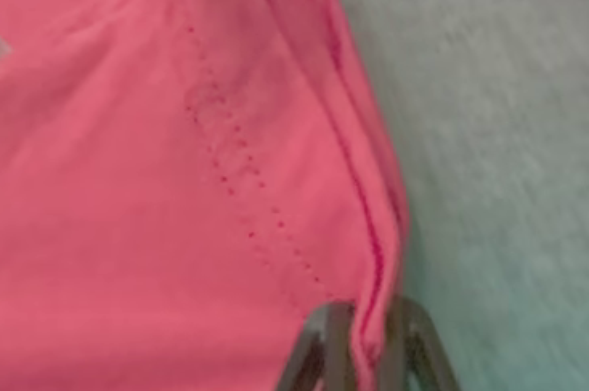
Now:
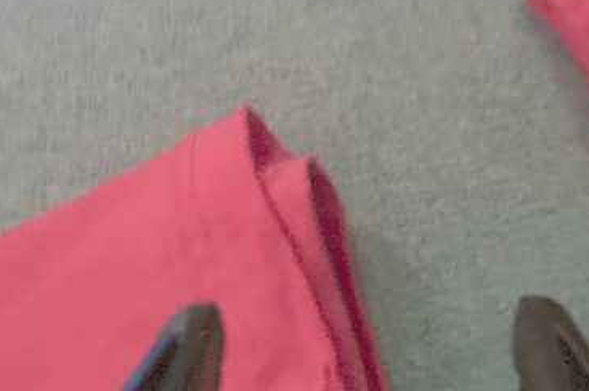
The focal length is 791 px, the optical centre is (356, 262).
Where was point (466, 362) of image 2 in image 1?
[505, 132]
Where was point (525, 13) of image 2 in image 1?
out of view
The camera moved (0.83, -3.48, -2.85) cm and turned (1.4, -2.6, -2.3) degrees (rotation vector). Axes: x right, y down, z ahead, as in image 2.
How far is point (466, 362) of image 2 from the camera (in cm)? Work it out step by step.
Same point in image 1: (505, 132)
Lens distortion: small
Without the rotation = (505, 132) rotated by (-1.4, 2.6, 2.3) degrees = (547, 157)
Disparity in y = 157 − 362 = -205 px
Pixels from centre = 157 − 262 = -105 px
Depth = (focal length × move down − pixels from centre × move ahead) / disparity = (791 × (-3.48) − (-105) × (-2.85)) / (-205) = (-2752.68 − 299.25) / (-205) = -3051.93 / (-205) = 14.9 cm
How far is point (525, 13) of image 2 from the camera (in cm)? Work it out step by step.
Same point in image 1: out of view, so can't triangulate
Depth ≈ 19.4 cm
